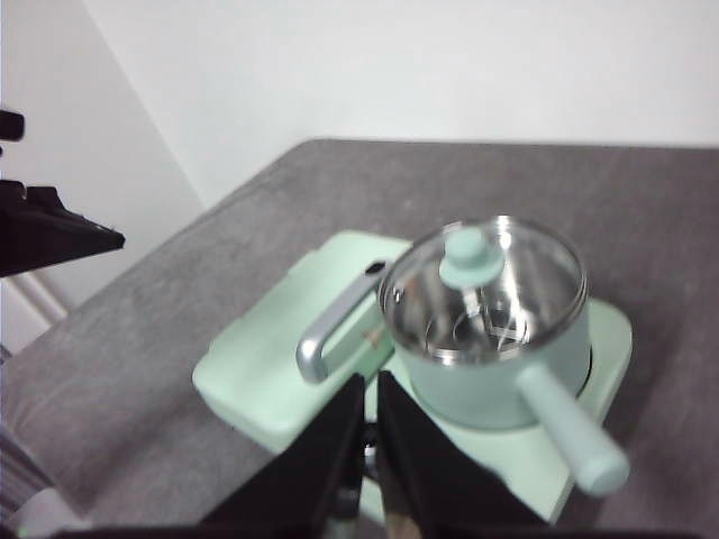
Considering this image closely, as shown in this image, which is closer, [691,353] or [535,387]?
[535,387]

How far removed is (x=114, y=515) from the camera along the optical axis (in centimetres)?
50.8

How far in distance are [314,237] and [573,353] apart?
516mm

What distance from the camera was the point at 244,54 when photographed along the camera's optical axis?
1094mm

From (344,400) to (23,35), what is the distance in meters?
1.489

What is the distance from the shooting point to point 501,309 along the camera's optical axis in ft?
1.332

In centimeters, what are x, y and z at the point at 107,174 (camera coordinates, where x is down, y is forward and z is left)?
(-26.1, 141.9, 72.8)

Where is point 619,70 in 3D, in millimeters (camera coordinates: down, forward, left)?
(-265, 681, -335)

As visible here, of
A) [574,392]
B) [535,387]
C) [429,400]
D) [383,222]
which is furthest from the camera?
[383,222]

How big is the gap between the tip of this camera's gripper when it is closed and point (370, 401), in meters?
0.334

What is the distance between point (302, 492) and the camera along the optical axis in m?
0.073

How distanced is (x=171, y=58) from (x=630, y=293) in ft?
3.913

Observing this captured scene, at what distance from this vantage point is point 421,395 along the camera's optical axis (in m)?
0.415

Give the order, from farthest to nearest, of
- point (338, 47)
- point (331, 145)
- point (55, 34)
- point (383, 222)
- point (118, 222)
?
point (118, 222)
point (55, 34)
point (331, 145)
point (338, 47)
point (383, 222)

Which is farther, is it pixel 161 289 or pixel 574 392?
pixel 161 289

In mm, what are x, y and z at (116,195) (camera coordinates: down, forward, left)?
(-206, 1454, 720)

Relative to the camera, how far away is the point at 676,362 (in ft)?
1.466

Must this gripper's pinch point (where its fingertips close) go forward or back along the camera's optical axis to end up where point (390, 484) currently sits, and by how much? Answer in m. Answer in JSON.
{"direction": "back", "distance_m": 0.023}

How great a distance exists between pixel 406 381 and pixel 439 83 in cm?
58.9

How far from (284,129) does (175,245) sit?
1.335 feet

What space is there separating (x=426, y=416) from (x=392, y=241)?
1.547 feet

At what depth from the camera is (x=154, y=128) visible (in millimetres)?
1469

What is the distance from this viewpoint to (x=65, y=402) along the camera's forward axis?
0.671 m

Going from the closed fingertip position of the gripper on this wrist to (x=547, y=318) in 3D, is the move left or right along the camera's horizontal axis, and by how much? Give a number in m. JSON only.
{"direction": "right", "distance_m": 0.131}

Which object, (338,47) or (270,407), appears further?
(338,47)

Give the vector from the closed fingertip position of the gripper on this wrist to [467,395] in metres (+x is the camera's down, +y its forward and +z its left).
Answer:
(0.062, 0.240, -0.070)

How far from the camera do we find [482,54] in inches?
30.85
